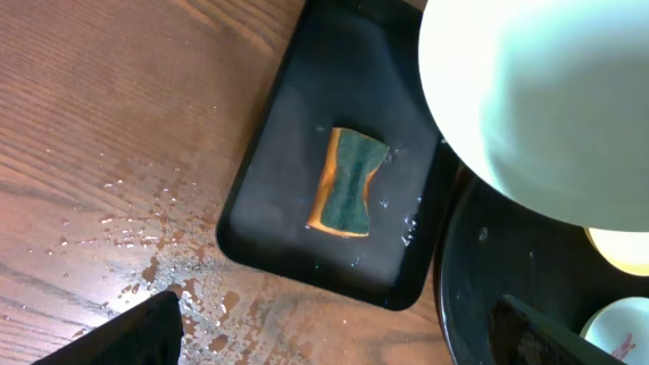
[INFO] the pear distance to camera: Not found.
[INFO] measured depth of the orange-and-green sponge: 32 cm.
